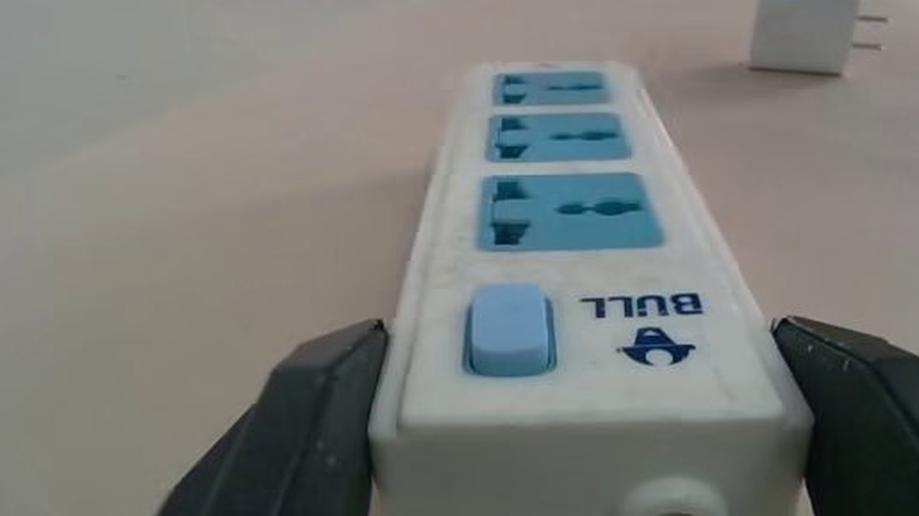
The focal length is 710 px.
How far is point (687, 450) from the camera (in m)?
0.088
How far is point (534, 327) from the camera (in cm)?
9.7
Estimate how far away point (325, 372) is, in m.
0.081
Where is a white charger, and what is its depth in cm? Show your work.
Location: (802, 29)
Edges: (755, 24), (851, 32)
Size in the image = sqrt((851 - 755)^2 + (32 - 24)^2) = 96 px
Physical size ≈ 4.3 cm
Depth = focal length * physical size / size in the image = 710 * 4.3 / 96 = 31.8 cm
